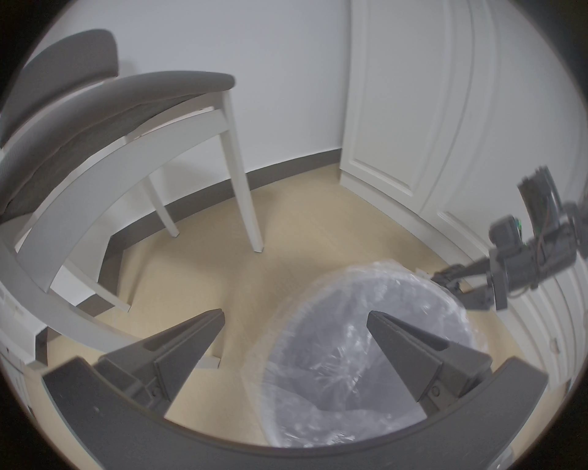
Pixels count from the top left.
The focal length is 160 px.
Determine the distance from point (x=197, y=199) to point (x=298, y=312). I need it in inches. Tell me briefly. I'd say 26.0 inches.
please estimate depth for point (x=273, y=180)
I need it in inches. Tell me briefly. Somewhere near 30.3 inches.
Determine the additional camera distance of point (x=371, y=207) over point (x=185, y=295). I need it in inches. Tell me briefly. 9.6 inches.
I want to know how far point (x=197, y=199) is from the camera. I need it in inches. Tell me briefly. 23.8 inches from the camera.
